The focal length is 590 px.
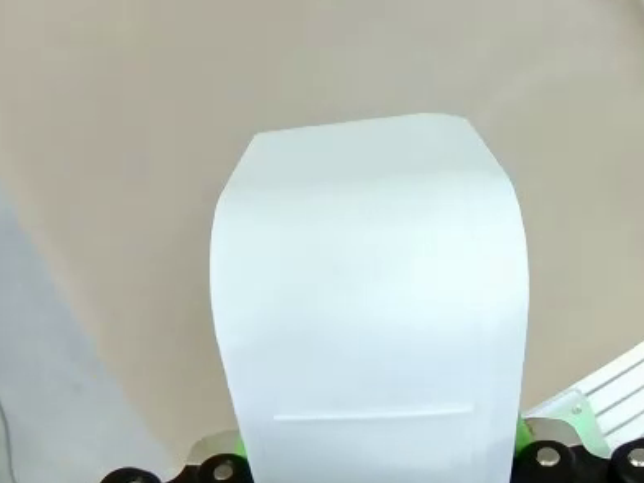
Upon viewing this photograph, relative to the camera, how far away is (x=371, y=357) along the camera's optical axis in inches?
3.32

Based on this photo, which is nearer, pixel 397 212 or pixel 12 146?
pixel 397 212

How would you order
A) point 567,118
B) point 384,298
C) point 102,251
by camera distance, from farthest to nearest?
point 102,251 > point 567,118 > point 384,298

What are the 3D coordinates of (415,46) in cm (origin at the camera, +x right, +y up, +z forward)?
(6.0, 12.6, 36.8)

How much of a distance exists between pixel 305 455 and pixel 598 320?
372 mm

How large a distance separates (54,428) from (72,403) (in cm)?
10.9

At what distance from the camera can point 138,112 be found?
1.271 feet

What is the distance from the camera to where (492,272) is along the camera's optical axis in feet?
0.26

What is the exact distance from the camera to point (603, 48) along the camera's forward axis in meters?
0.36

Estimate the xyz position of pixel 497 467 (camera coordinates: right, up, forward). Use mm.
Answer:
(29, -38, 91)

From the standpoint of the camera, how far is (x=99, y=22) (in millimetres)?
375

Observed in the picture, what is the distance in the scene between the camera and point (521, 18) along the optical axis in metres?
0.36

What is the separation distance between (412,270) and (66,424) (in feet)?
5.23

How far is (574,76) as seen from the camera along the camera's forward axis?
36.6cm

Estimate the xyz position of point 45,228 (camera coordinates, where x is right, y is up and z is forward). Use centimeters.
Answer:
(-20.5, 0.8, 40.9)

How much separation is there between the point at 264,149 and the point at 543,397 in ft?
1.26

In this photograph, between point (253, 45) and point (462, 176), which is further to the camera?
point (253, 45)

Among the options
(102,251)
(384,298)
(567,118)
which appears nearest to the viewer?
(384,298)

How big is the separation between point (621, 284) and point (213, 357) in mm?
302

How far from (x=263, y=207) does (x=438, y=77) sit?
1.032 ft

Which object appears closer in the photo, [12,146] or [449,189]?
[449,189]

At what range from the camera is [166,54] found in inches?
14.87

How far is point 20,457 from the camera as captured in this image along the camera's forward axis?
1467 mm
